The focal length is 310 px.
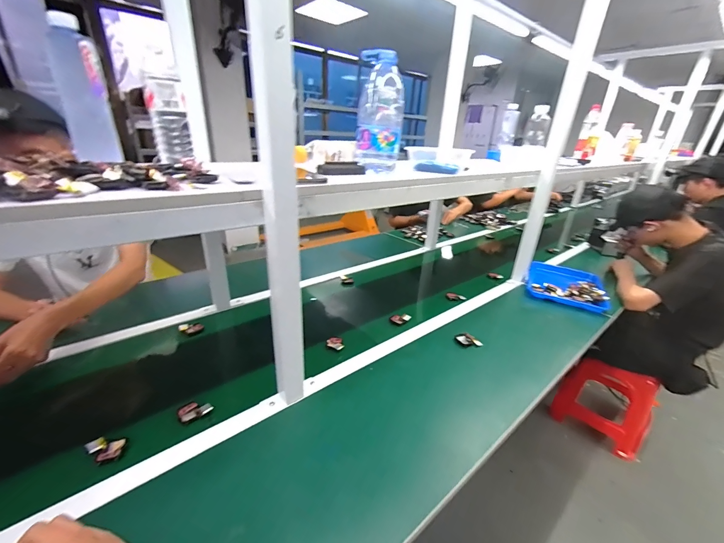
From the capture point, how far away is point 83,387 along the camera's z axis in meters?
0.720

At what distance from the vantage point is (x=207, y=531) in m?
0.423

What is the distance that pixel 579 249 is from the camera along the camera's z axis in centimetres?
148.5

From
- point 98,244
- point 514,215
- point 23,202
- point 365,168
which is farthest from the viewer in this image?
point 514,215

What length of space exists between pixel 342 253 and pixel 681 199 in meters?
1.307

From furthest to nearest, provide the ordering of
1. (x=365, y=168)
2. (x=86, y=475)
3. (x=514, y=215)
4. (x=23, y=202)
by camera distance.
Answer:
1. (x=514, y=215)
2. (x=365, y=168)
3. (x=86, y=475)
4. (x=23, y=202)

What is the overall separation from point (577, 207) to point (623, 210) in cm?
145.1

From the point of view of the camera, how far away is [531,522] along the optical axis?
0.948m

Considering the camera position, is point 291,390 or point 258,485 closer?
point 258,485

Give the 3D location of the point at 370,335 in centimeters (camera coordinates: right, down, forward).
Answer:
(2.2, 17.5, 84.7)

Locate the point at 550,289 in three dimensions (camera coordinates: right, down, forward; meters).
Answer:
(0.654, 0.061, 1.073)

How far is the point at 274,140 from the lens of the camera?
16.23 inches

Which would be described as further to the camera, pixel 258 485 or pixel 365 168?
pixel 365 168

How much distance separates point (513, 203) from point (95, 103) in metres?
2.474

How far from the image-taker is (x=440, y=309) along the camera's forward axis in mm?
1015

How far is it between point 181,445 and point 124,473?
3.11 inches

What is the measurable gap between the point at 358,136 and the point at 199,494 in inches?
27.69

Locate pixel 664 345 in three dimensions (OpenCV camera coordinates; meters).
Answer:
(1.094, 0.270, 1.118)

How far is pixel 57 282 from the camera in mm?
961

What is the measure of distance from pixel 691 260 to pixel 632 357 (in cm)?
43.4

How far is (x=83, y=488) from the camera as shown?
0.454 meters

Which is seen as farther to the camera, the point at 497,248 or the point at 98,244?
the point at 497,248

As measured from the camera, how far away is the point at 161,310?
1.006 meters
